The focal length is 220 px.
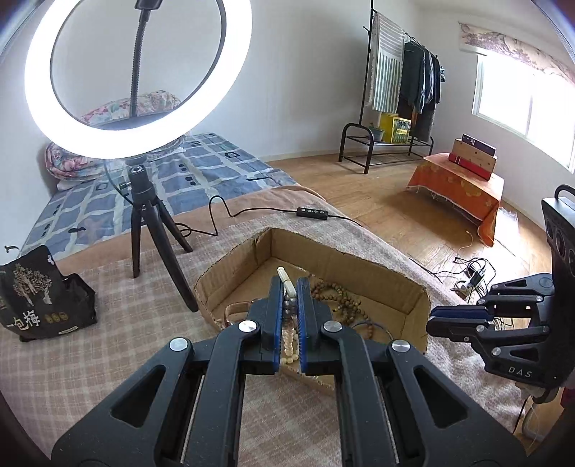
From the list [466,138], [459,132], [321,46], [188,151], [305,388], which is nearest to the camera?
[305,388]

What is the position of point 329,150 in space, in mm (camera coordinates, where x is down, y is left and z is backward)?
(-765, -419, -2120)

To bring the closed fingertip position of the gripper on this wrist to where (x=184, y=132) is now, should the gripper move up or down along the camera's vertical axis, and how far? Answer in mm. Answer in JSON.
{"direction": "up", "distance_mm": 141}

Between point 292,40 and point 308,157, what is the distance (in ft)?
3.554

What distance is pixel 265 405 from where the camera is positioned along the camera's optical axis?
0.177 m

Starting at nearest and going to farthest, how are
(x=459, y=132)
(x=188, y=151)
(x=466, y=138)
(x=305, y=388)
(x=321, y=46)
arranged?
(x=305, y=388) → (x=188, y=151) → (x=466, y=138) → (x=321, y=46) → (x=459, y=132)

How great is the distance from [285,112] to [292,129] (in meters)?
0.174

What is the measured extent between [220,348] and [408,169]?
7.969ft

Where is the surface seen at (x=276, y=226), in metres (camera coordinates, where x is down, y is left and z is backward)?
(0.000, 0.024, -0.452)

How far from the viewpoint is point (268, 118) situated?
1600 mm

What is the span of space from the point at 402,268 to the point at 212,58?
1.581m

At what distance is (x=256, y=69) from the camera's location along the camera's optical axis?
1.310 meters

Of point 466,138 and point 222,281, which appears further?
point 466,138

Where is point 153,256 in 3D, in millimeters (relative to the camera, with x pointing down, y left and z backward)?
(55, 246, -351)

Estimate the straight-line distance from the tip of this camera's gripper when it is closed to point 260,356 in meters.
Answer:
0.065

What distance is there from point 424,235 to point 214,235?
1.094 meters

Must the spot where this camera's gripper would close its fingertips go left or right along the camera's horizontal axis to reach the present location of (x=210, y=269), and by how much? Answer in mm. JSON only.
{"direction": "left", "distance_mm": 96}

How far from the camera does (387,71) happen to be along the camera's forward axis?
143.8 centimetres

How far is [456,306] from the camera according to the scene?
13.9 cm

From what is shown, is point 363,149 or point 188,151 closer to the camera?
point 188,151

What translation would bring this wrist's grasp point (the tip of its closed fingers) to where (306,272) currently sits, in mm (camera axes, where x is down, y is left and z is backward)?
(38, -28, -212)

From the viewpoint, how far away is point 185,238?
401 millimetres

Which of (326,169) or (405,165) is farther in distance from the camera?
(405,165)

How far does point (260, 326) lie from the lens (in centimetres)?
7.9

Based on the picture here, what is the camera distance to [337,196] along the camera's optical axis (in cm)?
134.3

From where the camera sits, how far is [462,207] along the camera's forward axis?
116.6 cm

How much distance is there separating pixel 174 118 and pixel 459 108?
3091mm
